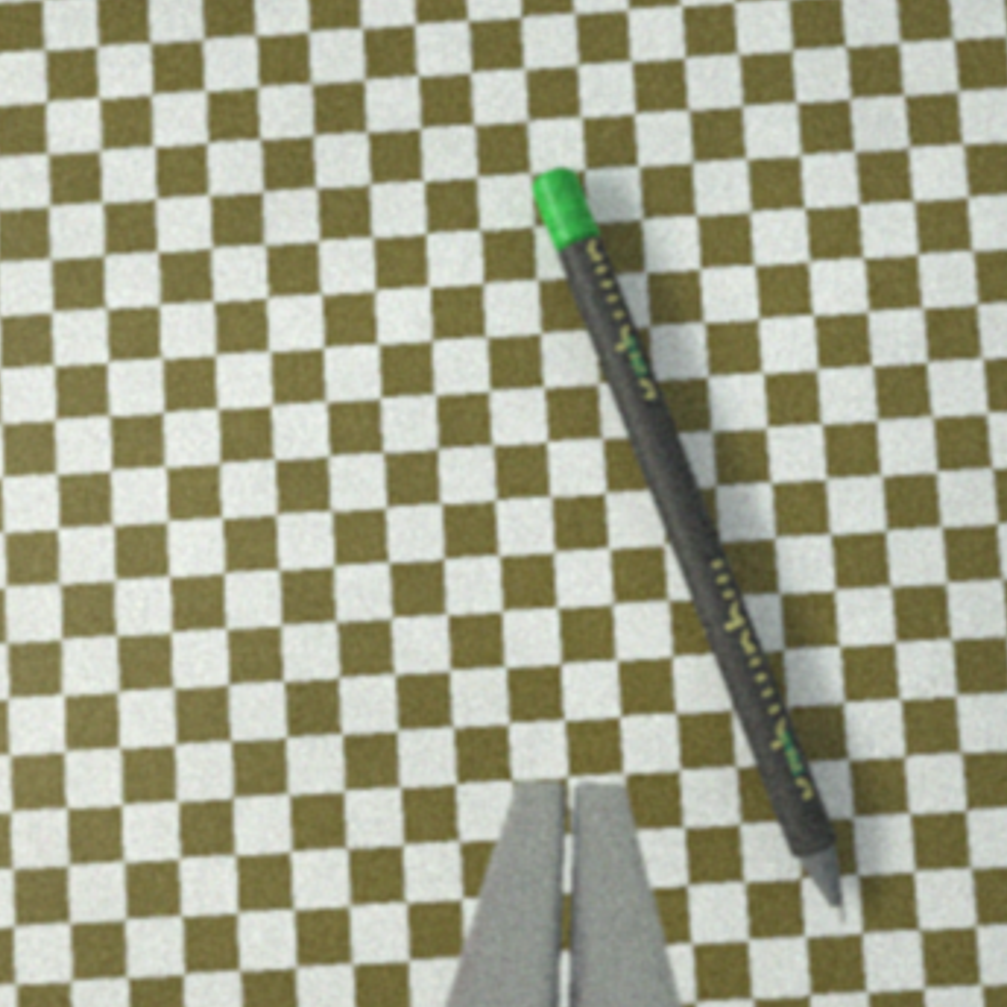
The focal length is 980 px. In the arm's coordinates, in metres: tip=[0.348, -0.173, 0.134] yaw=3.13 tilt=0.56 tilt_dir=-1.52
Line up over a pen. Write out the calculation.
Pen: at (692, 531)
Going straight down, the gripper lands at: (585, 692)
Error right in the image: about 0.019 m
Error up in the image: about 0.030 m
Image right, in the arm's axes = (cos(yaw), sin(yaw)) = (cos(3.13), sin(3.13)) = (-1.000, 0.012)
Image up, in the arm's axes = (-sin(yaw), cos(yaw)) = (-0.012, -1.000)
Move = error right * image right + error up * image up = 0.019 * (-1.000, 0.012) + 0.030 * (-0.012, -1.000) = (-0.019, -0.030) m
Target = tip + move = (0.348, -0.173) + (-0.019, -0.030) = (0.329, -0.203) m
Distance to move = sqrt((-0.019)^2 + (-0.030)^2) = 0.036 m
Lined up to begin with (within 0.02 m)? 0.036 >= 0.02, so no
